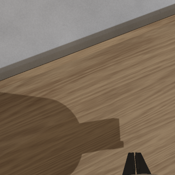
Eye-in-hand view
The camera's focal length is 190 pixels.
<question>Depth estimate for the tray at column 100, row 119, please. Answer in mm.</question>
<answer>Maybe 151 mm.</answer>
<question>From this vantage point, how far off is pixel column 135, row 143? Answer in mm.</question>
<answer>Its depth is about 158 mm.</answer>
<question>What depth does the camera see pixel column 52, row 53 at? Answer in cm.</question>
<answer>The depth is 14.2 cm.</answer>
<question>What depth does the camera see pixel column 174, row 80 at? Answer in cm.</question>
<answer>The camera is 14.9 cm from pixel column 174, row 80.</answer>
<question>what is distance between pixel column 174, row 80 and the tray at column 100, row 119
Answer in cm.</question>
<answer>It comes to 6.8 cm.</answer>
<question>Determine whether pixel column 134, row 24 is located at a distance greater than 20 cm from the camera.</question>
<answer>No.</answer>
